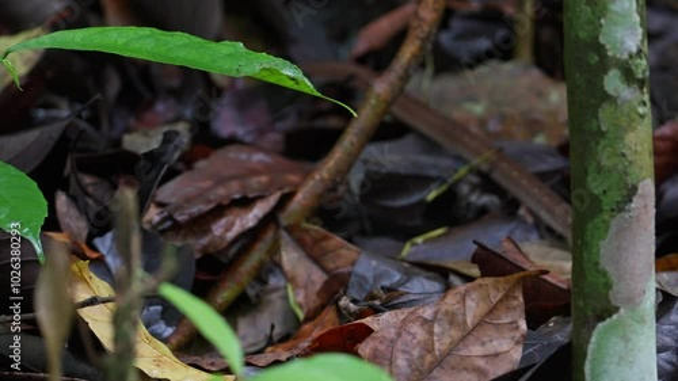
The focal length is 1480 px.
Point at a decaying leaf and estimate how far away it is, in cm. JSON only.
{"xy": [223, 195], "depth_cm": 119.2}
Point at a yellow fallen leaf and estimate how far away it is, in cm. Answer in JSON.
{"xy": [145, 342], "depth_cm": 94.1}
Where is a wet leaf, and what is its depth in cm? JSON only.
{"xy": [534, 288], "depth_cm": 104.0}
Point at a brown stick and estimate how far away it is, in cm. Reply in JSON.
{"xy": [463, 147], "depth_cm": 139.8}
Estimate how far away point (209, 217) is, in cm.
117.4
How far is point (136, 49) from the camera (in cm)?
82.9
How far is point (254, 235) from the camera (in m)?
1.173
